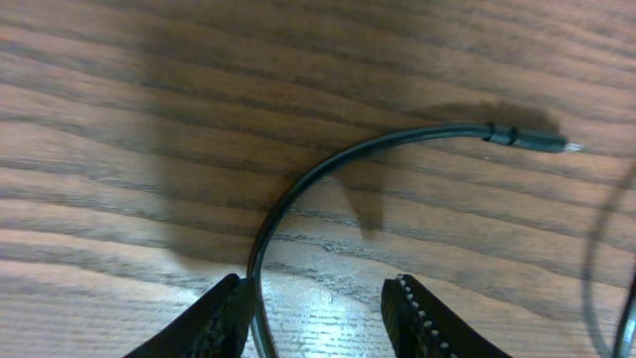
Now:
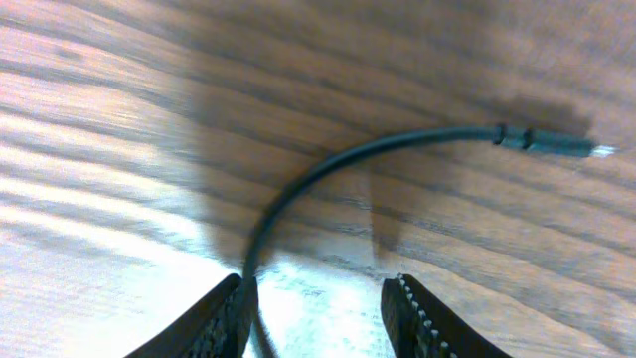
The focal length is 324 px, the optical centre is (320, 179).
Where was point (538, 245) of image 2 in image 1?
[464, 230]
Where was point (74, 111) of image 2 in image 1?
out of view
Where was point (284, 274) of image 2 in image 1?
hidden
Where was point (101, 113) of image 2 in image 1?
[22, 150]
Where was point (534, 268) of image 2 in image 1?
[464, 251]
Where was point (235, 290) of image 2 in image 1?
on the gripper
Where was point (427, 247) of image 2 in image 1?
[363, 244]
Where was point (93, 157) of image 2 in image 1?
[18, 194]
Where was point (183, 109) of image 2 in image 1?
[107, 138]
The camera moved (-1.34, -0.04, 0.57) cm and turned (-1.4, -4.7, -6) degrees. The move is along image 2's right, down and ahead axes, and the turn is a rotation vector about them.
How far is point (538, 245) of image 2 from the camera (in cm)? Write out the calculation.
Match in image 1: (464, 230)
Lens distortion: small
Corrected for the turn = (464, 230) rotated by (1.4, 4.7, 6) degrees = (490, 241)
Parallax in x = 490 - 538 = -48 px
Pixels from centre = 490 - 320 = 170 px
Depth = (focal length · move right - pixels from centre · move ahead) / parallax = (324 · (-1.34) - 170 · 0.57) / (-48) = (-434.16 - 96.9) / (-48) = -531.06 / (-48) = 11.1 cm
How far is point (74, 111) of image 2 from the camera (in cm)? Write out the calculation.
Match in image 1: out of view, so can't triangulate
Estimated depth ≈ 9.3 cm
